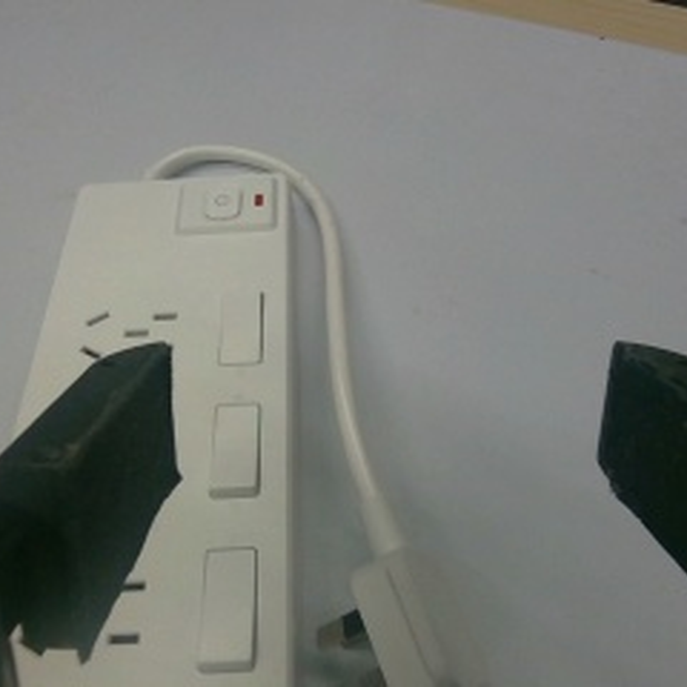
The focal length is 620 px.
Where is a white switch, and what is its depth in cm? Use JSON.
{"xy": [227, 593], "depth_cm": 16.0}
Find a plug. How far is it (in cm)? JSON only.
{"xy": [410, 622], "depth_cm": 14.5}
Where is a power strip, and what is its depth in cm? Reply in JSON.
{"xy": [173, 270], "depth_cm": 22.4}
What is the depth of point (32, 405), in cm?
19.5
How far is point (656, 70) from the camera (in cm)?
32.3
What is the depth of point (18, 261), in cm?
26.2
